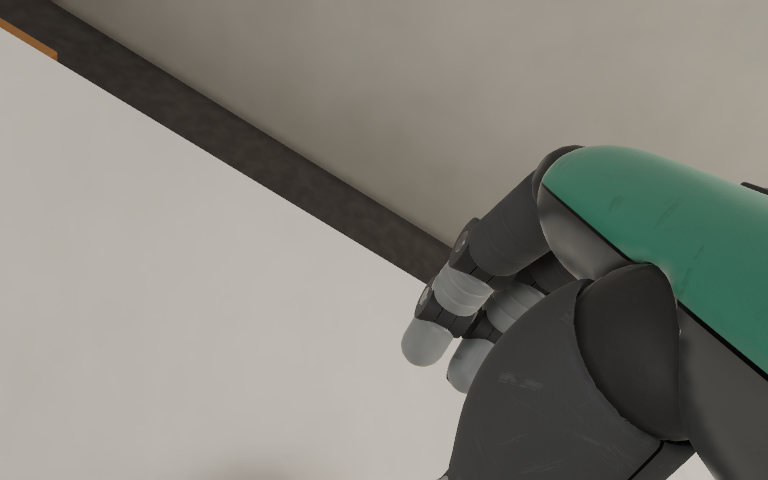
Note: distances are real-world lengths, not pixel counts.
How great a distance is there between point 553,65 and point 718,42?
0.36 metres

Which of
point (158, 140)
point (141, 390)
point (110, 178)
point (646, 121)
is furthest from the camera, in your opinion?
point (646, 121)

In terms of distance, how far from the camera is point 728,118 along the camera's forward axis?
1322mm

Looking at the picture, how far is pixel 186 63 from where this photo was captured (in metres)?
1.69

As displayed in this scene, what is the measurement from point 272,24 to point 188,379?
131.1cm

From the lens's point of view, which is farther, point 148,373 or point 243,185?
point 243,185

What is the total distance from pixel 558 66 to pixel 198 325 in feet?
3.92

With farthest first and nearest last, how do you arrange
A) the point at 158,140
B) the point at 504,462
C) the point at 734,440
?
1. the point at 158,140
2. the point at 504,462
3. the point at 734,440

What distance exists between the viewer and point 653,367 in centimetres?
8.4

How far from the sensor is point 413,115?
1.57 meters

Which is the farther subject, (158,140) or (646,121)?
(646,121)

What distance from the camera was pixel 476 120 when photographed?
152.4 centimetres

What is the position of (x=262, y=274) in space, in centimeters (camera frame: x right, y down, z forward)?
(-11.5, 3.3, 51.5)

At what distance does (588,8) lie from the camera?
1.26 metres

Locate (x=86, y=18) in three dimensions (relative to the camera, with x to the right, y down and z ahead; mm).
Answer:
(-924, -688, 1692)

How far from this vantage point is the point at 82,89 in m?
0.55

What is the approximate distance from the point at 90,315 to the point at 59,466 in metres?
0.11

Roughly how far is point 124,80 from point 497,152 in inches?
44.50

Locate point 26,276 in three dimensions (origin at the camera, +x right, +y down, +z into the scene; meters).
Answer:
(-0.274, 0.028, 0.418)

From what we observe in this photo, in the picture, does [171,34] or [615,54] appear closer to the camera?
[615,54]

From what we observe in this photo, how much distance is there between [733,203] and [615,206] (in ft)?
0.07

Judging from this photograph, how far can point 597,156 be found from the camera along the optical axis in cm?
13.2

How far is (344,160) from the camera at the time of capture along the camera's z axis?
1.75 meters
